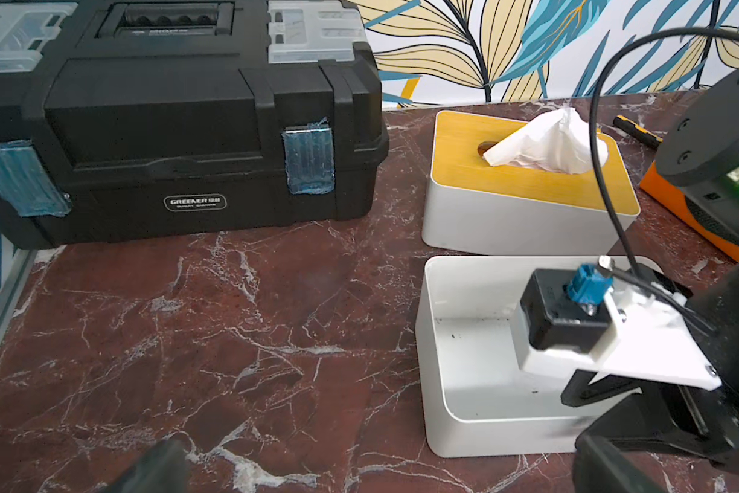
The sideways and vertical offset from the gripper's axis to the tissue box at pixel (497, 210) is 12.4 cm right and 8.9 cm down.
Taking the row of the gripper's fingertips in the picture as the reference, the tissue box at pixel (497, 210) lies above it.
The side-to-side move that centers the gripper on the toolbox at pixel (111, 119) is 22.7 cm left.
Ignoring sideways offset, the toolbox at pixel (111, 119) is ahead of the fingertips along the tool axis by 28.4 cm.
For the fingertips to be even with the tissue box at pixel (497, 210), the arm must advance 31.9 cm.
